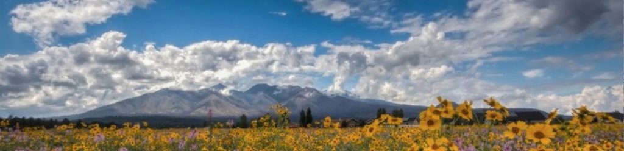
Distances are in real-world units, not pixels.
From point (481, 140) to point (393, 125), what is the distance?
4.64 ft

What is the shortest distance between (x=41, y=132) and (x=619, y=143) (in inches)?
586

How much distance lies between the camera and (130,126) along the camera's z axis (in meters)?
13.2

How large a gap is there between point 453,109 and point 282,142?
5468 mm

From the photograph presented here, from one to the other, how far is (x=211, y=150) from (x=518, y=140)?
6.41 meters

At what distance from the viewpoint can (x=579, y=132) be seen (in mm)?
5766

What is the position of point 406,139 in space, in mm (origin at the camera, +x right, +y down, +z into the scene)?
(1643, 1115, 8430)

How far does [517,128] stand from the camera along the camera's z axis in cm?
475

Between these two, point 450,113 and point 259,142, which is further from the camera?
point 259,142

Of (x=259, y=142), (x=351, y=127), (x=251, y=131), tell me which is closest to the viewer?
(x=259, y=142)

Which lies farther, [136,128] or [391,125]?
[136,128]

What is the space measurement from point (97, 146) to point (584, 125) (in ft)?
33.0

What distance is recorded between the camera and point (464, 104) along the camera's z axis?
4.92 metres

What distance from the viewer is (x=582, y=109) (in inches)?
198

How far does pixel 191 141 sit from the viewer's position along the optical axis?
10812mm

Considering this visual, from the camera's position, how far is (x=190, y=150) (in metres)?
10.4

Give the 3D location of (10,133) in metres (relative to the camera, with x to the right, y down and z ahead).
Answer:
(-9.72, 1.85, 15.66)

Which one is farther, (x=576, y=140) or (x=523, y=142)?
(x=523, y=142)

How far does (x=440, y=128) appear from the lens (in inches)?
191

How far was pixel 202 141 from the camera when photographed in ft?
36.2

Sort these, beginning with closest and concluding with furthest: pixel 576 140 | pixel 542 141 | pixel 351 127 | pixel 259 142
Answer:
pixel 542 141 → pixel 576 140 → pixel 259 142 → pixel 351 127

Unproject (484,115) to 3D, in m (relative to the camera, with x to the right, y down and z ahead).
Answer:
(1.86, 0.44, 5.22)

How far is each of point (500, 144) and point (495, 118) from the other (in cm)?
569
